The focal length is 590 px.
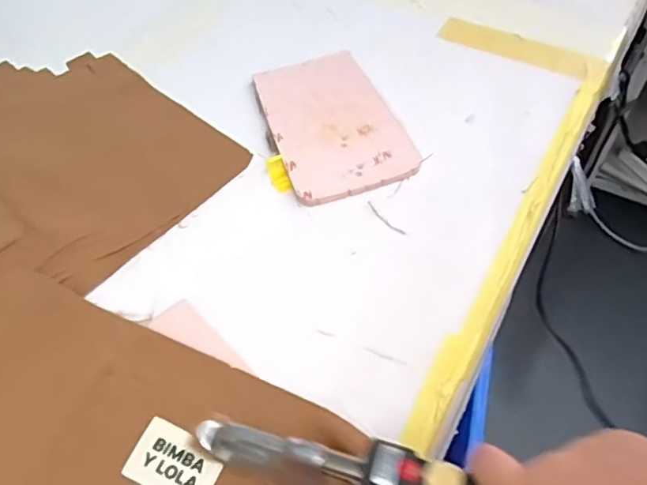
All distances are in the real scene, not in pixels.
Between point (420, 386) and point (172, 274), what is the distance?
0.700 feet

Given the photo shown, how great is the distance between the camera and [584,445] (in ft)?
0.993

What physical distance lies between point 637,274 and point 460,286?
3.538 ft

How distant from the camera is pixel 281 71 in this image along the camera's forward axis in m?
0.602

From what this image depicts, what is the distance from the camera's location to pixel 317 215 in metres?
0.500

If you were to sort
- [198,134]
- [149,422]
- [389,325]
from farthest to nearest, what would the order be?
[198,134] > [389,325] > [149,422]

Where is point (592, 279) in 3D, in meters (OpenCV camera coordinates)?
(0.652, 0.089, 1.442)

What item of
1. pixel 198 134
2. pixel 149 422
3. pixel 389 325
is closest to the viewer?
pixel 149 422

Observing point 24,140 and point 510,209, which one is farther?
point 24,140

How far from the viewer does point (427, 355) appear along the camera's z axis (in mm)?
427

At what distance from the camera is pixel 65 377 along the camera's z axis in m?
0.420

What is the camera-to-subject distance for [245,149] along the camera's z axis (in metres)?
0.550

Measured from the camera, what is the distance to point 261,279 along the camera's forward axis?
0.472 metres

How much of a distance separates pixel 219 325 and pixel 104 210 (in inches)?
5.96

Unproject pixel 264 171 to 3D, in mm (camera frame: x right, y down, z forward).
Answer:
(-53, -64, 529)

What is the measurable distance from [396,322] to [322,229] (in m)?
0.103

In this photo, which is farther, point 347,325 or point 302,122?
point 302,122

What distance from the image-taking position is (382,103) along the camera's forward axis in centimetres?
56.3

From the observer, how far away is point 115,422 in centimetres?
39.9

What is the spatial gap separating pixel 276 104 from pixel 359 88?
8.2cm

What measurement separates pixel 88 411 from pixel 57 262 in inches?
5.07

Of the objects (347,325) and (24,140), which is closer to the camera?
(347,325)

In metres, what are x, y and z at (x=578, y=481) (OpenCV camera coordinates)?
(0.122, 0.114, 0.284)
